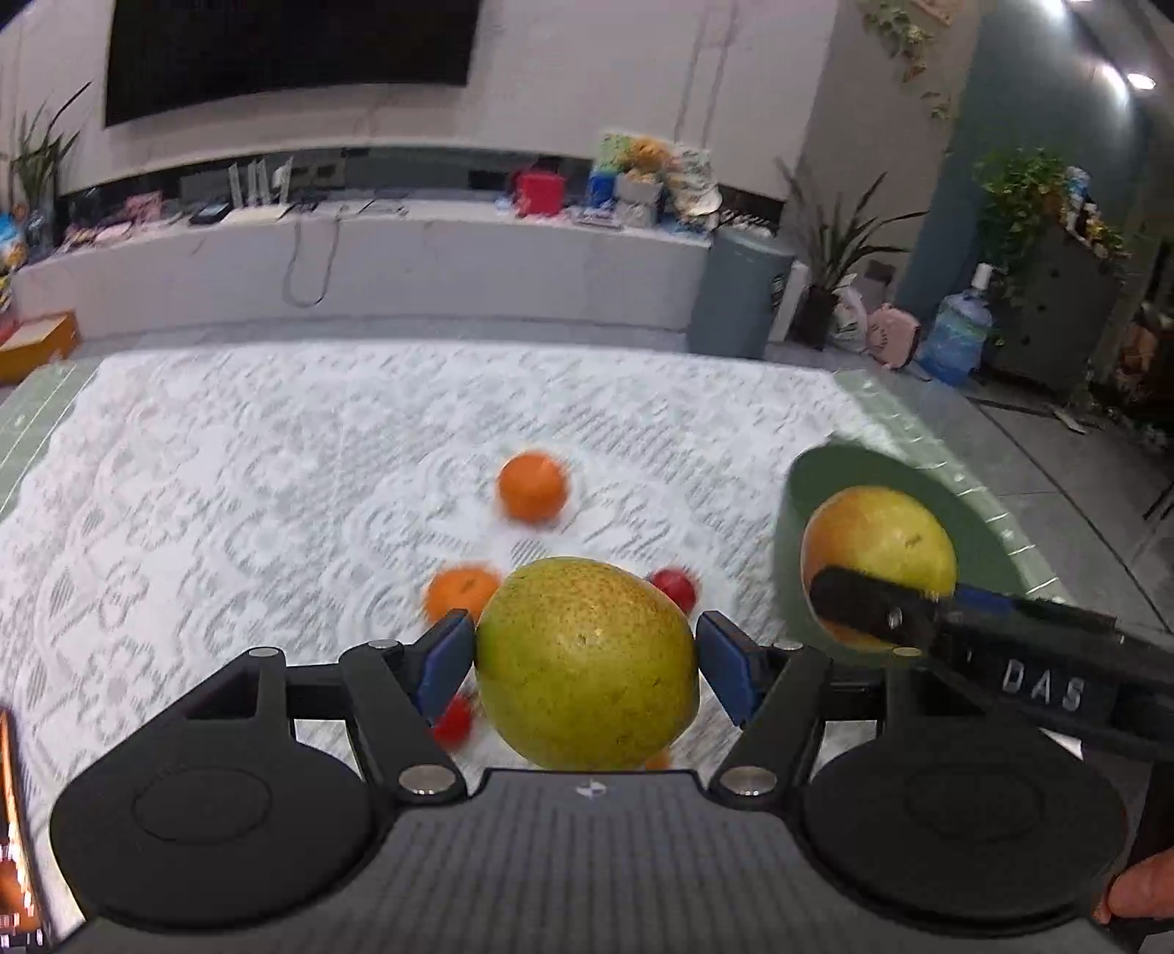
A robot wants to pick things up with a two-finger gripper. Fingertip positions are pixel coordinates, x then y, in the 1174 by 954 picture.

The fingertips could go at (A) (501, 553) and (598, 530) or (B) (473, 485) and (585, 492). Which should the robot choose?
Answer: B

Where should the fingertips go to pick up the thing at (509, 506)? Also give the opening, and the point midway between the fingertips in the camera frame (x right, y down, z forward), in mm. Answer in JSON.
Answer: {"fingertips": [[480, 498], [580, 511]], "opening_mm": 68, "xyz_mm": [-40, 9, 367]}

